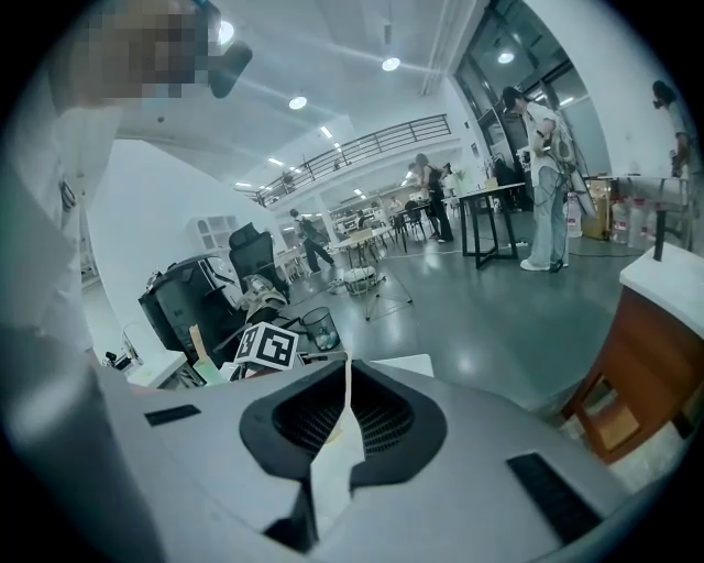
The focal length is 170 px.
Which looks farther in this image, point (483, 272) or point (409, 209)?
point (409, 209)

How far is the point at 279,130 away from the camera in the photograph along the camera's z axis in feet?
15.473

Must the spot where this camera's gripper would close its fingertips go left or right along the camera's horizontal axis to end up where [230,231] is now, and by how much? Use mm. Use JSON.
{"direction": "left", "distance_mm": 2518}

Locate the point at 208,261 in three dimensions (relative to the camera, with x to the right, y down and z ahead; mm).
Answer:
(-1437, -164, 1397)

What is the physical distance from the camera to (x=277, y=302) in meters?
1.271

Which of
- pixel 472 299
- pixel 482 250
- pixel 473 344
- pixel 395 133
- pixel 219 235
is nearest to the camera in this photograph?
pixel 473 344

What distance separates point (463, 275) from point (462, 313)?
677 mm

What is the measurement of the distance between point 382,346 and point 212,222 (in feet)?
11.994

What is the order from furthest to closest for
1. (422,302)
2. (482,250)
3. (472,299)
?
(482,250)
(422,302)
(472,299)

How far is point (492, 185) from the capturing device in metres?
1.174

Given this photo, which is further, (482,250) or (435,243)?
(435,243)

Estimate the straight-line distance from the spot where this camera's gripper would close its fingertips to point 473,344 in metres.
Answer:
1.063

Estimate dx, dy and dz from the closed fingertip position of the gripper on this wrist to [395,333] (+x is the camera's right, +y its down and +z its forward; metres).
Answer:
(0.357, 0.371, 1.068)

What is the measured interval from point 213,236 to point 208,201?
874mm

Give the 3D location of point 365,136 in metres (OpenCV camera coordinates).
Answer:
(0.659, -5.366, 5.192)

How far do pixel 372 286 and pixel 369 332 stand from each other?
93.5 cm

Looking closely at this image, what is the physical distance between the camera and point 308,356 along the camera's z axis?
26.3 cm

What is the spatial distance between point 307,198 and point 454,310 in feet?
21.454

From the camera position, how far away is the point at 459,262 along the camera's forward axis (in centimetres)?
187.0

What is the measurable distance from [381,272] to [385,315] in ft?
4.116

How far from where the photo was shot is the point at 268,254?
1507mm

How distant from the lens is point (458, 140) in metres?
4.369

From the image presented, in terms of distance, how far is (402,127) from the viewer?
185.73 inches

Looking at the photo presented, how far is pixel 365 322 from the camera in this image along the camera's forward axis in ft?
4.768

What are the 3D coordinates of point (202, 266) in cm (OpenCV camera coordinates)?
(-143.0, -10.2, 131.6)

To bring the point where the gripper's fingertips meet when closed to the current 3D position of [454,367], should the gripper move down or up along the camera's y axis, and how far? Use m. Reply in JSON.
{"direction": "down", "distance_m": 0.428}

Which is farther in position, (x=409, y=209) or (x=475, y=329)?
(x=409, y=209)
